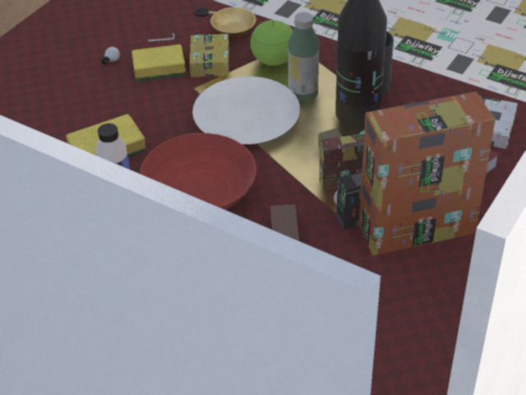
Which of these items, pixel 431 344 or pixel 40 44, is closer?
pixel 431 344

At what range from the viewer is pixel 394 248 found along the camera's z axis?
1436 millimetres

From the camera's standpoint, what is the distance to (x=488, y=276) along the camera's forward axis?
0.661 meters

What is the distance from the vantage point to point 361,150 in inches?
58.63

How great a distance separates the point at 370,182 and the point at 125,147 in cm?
37.9

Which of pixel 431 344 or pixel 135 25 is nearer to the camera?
pixel 431 344

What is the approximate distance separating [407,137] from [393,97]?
1.372ft

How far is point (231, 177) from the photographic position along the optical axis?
5.078ft

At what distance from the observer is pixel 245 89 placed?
1709 millimetres

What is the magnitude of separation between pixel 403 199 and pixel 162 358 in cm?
51.1

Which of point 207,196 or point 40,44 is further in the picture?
point 40,44

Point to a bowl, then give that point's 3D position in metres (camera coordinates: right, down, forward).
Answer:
(203, 167), at (-0.094, -0.047, 1.568)

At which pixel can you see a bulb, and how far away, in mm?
[111,55], 1772 mm

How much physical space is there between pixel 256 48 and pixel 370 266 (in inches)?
19.81

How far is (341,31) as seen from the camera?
1537 millimetres

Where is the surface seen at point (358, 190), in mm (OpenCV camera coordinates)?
(138, -10, 1428)

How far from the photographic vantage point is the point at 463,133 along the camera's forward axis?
131.3 cm

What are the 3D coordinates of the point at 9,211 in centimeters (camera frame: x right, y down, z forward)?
(-24.7, 1.4, 96.7)

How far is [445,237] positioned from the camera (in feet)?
4.755
